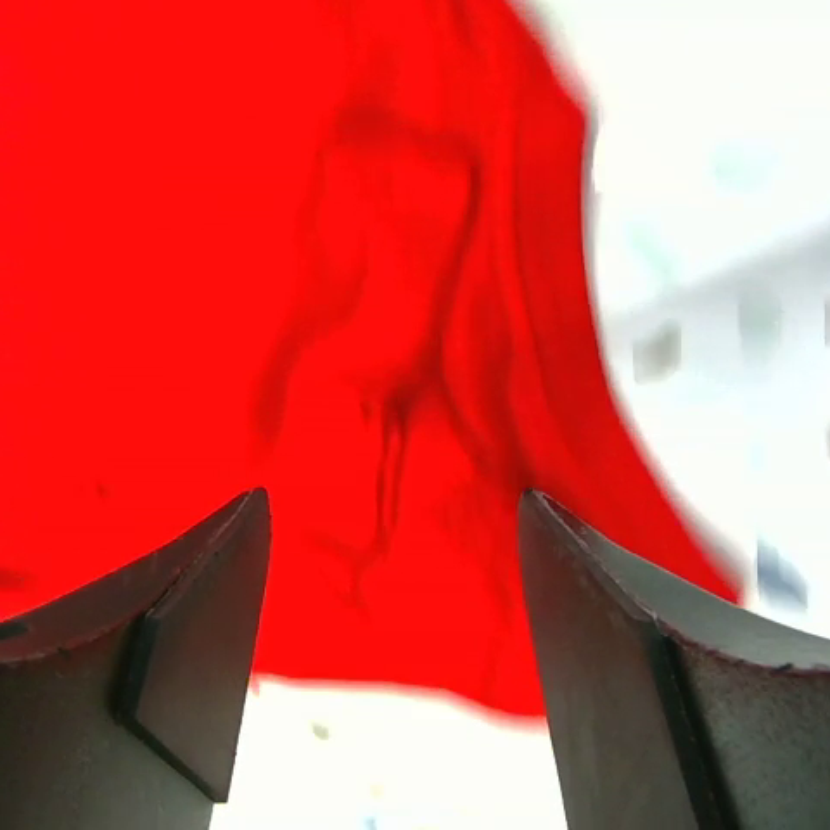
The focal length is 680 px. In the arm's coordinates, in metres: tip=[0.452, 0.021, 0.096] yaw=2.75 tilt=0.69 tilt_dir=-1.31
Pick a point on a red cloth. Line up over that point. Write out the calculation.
Red cloth: at (170, 258)
Where the gripper would land: (506, 405)
Gap right in the image: about -0.134 m
Gap up in the image: about 0.040 m
Image right, in the arm's axes = (cos(yaw), sin(yaw)) = (cos(2.75), sin(2.75)) = (-0.924, 0.382)
Image up, in the arm's axes = (-sin(yaw), cos(yaw)) = (-0.382, -0.924)
Move = gap right * image right + gap up * image up = -0.134 * (-0.924, 0.382) + 0.040 * (-0.382, -0.924) = (0.109, -0.088) m
Goal = tip + move = (0.452, 0.021) + (0.109, -0.088) = (0.561, -0.067) m
Distance to move = sqrt(0.109^2 + (-0.088)^2) = 0.140 m
Lined up to begin with (within 0.02 m)? 0.140 >= 0.02, so no
